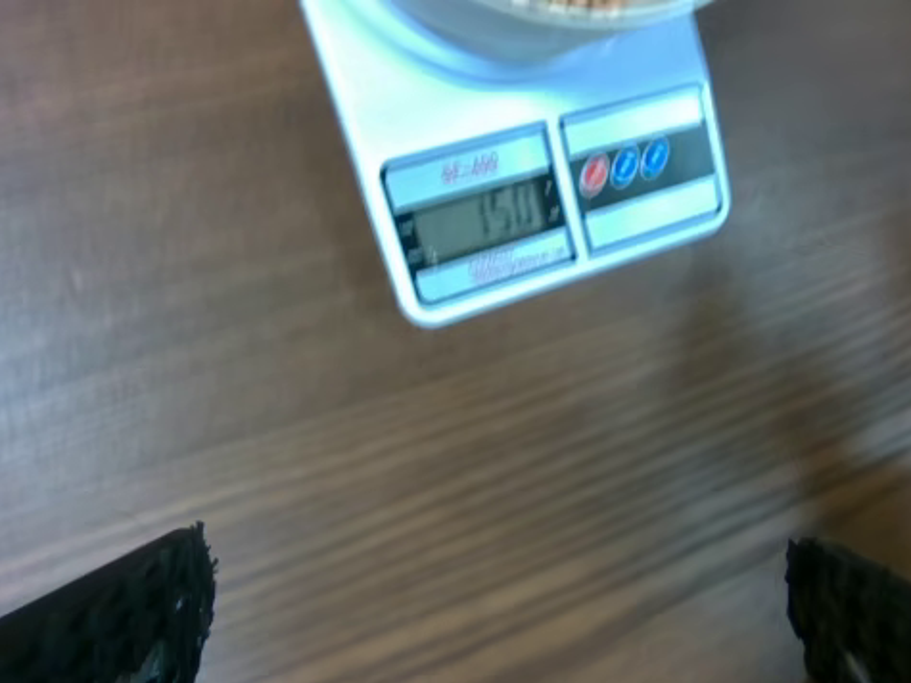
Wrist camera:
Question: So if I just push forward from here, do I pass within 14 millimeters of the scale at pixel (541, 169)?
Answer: No

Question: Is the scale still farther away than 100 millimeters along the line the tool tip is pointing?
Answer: Yes

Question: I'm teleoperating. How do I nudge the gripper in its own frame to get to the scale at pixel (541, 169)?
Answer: Right: 10 millimeters, up: 27 millimeters, forward: 178 millimeters

